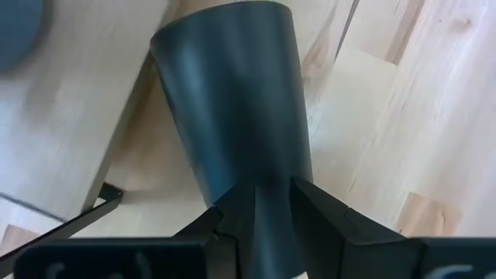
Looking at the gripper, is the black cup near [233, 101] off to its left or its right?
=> Left
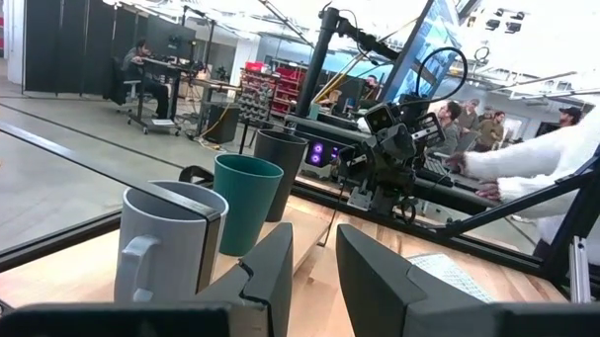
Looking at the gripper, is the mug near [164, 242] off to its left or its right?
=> Left
